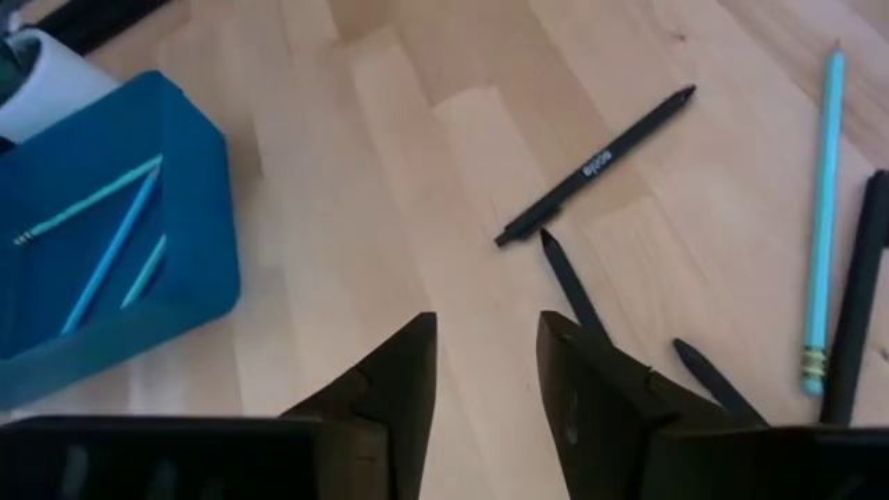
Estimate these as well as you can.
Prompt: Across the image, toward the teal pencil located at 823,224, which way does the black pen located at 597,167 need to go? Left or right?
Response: right

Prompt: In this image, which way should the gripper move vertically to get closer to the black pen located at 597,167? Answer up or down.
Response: up

